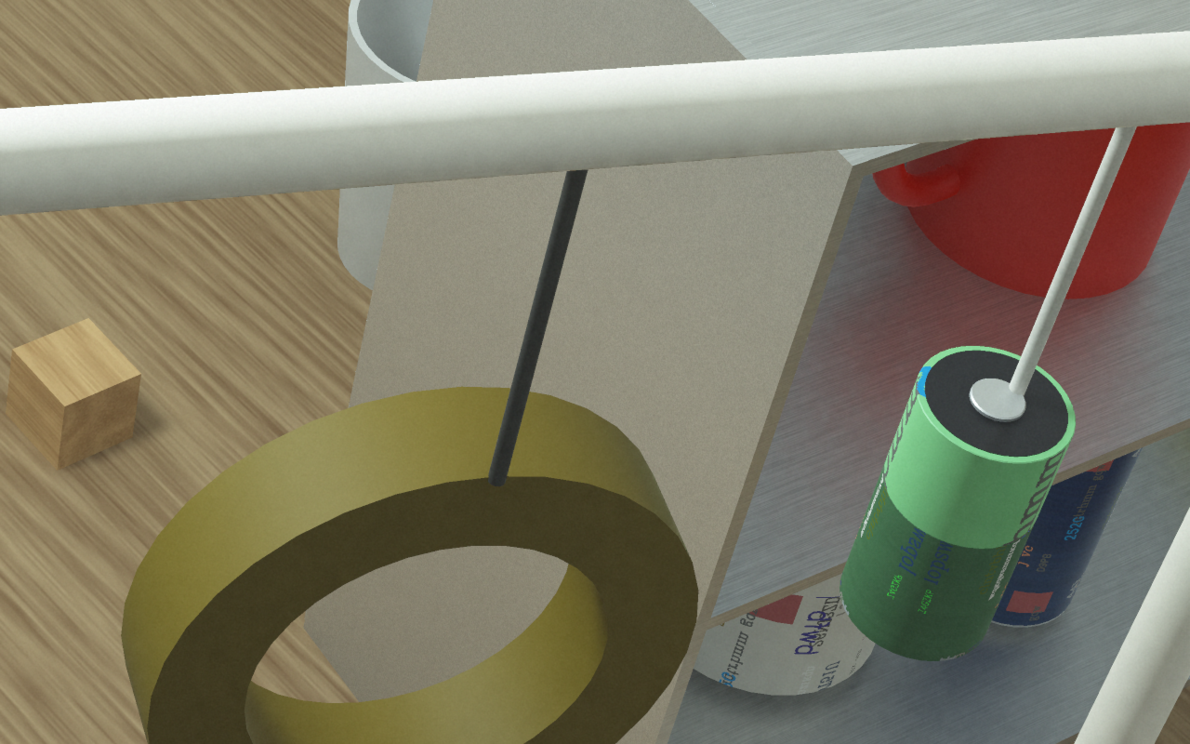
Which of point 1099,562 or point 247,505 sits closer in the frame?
point 247,505

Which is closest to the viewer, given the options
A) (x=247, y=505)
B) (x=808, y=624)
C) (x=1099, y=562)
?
(x=247, y=505)

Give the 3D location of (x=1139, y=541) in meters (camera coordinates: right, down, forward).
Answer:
(0.199, 0.062, 1.124)

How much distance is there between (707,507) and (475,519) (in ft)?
0.728

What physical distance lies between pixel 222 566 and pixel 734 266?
0.719 ft

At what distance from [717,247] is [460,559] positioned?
0.620 feet

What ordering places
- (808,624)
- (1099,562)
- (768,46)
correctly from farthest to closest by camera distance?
(1099,562)
(808,624)
(768,46)

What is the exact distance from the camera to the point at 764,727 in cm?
102.3

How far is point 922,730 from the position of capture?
1.037 m

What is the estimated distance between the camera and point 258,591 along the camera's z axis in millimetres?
584

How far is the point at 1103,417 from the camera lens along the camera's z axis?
0.920 m

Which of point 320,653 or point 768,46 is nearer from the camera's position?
point 768,46

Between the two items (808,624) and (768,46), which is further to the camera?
(808,624)

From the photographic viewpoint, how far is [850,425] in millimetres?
894

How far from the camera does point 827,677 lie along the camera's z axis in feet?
3.374

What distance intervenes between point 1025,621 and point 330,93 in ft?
2.031

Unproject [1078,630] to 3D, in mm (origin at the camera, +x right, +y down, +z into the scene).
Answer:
(171, 91, 1085)

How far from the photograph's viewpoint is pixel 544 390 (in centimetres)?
85.4

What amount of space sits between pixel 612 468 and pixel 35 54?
655 mm

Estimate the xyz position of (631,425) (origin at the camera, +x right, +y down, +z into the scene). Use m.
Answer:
(0.010, 0.014, 0.823)

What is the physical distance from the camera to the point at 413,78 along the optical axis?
3.750ft

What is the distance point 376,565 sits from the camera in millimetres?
589

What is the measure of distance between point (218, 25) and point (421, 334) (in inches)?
14.75
